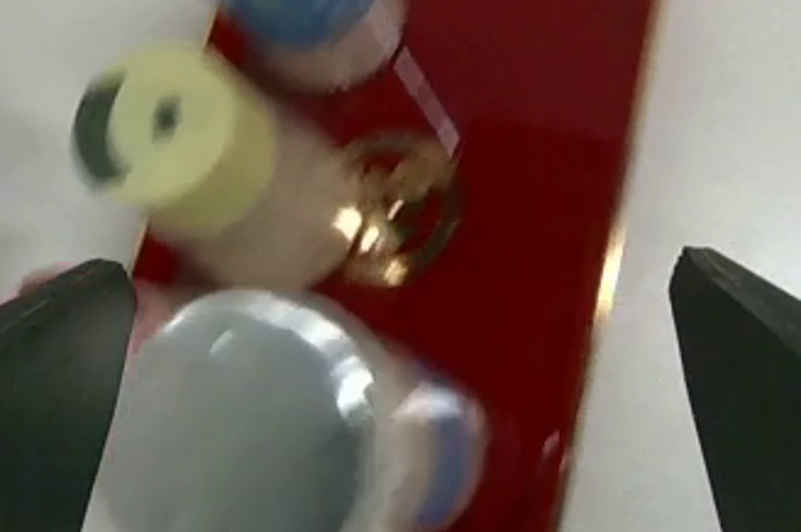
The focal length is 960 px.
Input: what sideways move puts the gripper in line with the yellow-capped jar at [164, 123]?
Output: Left by 6.6 centimeters.
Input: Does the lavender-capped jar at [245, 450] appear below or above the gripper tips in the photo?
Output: Below.
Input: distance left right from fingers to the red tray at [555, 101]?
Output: Right by 5.2 centimeters.
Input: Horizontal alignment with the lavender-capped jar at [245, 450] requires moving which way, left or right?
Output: Left.
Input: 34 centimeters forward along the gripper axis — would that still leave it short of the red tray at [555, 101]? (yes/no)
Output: No.
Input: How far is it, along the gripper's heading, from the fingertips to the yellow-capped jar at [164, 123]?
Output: 9.2 centimeters.
